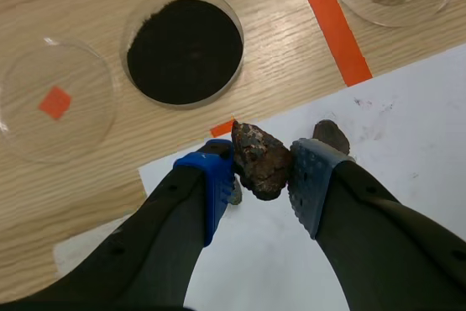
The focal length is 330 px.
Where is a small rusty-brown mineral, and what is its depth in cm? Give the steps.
Location: (263, 161)
Edge pixels: (234, 147), (286, 180)
Apparent size = √((286 - 234)² + (180 - 147)²) = 62 px
Actual size ≈ 2.7 cm
Distance = focal length · actual size / apparent size = 330 · 2.7 / 62 = 14.4 cm
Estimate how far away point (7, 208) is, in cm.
22.9
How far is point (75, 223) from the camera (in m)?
0.23
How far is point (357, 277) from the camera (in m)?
0.10
